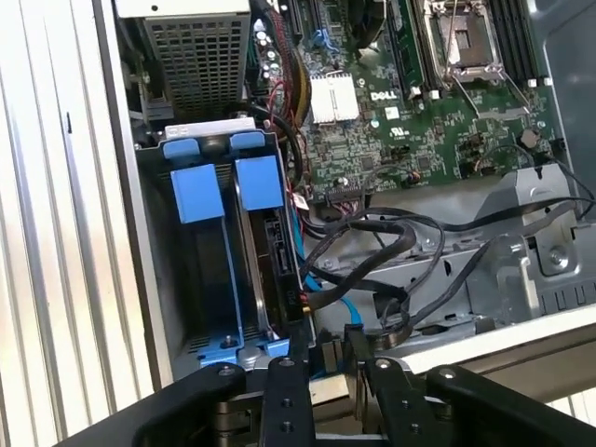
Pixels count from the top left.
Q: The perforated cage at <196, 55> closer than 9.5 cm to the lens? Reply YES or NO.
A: NO
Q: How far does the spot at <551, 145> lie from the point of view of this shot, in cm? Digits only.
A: 38.7
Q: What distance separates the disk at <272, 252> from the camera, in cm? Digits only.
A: 18.2
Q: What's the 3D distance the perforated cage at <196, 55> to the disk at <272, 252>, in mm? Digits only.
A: 124
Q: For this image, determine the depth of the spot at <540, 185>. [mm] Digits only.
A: 284
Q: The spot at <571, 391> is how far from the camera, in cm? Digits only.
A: 19.7
